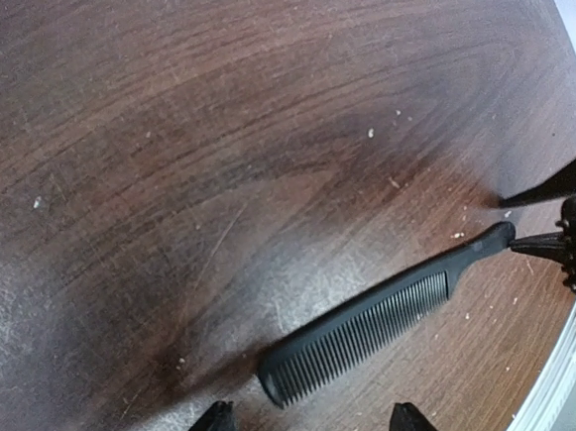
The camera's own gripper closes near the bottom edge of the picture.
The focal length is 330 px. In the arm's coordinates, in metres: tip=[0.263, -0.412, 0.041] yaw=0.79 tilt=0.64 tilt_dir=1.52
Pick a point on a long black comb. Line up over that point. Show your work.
Long black comb: at (337, 341)
Where the gripper would land: (273, 383)
Offset right in the picture ≈ 0.029 m
Offset up in the picture ≈ 0.013 m
Picture right, in the arm's axes = (cos(yaw), sin(yaw)) = (cos(0.79), sin(0.79)) = (0.704, 0.710)
Picture up, in the arm's axes = (-sin(yaw), cos(yaw)) = (-0.710, 0.704)
Move = offset right × picture right + offset up × picture up = 0.029 × (0.704, 0.710) + 0.013 × (-0.710, 0.704) = (0.011, 0.030) m
New position = tip + move = (0.263, -0.412) + (0.011, 0.030) = (0.274, -0.382) m
Length of the move = √(0.011² + 0.030²) = 0.032 m
Lined up to begin with (within 0.02 m)? 0.032 ≥ 0.02, so no
